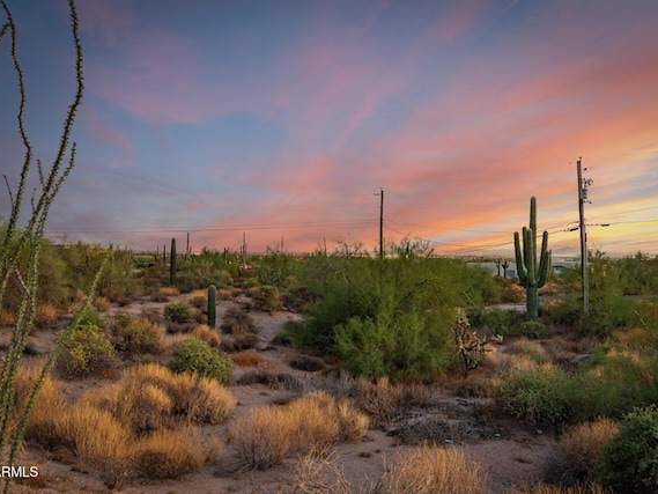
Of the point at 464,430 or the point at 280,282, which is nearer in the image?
the point at 464,430

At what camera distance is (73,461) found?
6.68 metres

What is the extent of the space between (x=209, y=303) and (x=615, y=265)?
25.9 meters

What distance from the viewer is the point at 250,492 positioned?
20.3 ft

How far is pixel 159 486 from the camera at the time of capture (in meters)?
6.31

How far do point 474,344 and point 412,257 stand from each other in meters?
3.56

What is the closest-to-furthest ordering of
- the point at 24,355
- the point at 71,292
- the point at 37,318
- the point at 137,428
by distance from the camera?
the point at 137,428, the point at 24,355, the point at 37,318, the point at 71,292

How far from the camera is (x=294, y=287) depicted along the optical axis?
2981 centimetres

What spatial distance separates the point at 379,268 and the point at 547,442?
324 inches

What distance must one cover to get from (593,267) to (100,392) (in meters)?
25.9

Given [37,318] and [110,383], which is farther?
[37,318]

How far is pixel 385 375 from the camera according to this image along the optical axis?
13078 mm

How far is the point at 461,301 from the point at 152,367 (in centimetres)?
975

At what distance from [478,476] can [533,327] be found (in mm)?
16795

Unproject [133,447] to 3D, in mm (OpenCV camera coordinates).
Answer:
(-2765, 2834, 6920)

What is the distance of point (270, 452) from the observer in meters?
7.12

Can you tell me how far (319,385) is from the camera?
495 inches

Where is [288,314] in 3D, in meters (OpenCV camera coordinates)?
(-2.08, 3.45, 25.14)

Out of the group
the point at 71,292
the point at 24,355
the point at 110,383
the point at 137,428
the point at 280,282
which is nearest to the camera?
the point at 137,428

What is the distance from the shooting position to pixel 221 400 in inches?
395

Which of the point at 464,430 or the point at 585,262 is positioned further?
the point at 585,262

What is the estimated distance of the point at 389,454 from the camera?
811 centimetres

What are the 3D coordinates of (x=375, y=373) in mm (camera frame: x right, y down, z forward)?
(1234, 3372, 13100)
